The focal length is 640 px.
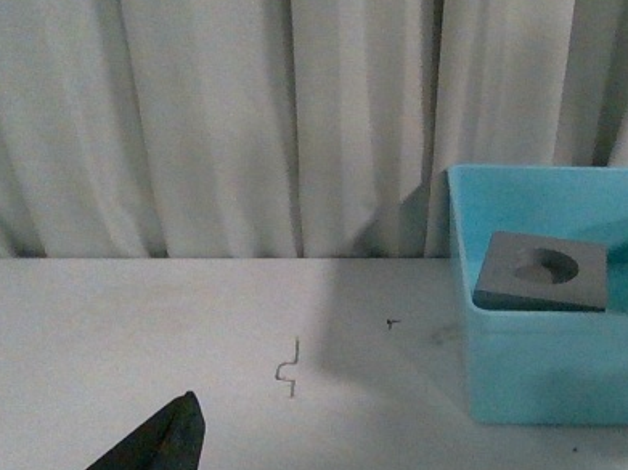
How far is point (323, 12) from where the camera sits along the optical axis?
20.09 inches

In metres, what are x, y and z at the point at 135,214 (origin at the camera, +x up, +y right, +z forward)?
(0.019, -0.171, 0.647)

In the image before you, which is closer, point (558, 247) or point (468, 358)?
point (468, 358)

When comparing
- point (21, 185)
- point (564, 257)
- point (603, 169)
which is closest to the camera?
point (564, 257)

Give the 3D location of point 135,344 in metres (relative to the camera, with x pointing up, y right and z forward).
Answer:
(-0.091, -0.146, 0.545)

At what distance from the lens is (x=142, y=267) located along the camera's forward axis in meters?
0.652

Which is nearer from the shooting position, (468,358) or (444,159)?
(468,358)

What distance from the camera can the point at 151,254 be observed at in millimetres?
673

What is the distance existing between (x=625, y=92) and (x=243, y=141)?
1.130ft

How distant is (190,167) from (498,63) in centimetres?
28.7

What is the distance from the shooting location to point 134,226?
652 mm

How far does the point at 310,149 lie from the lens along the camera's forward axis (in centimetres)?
57.9

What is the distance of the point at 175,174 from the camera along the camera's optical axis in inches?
23.95

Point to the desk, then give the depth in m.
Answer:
[119, 339], 0.553 m

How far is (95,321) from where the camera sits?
1.888 ft

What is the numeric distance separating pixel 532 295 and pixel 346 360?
162mm

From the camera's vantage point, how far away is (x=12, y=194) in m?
0.642

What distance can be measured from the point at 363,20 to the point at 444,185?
16.5cm
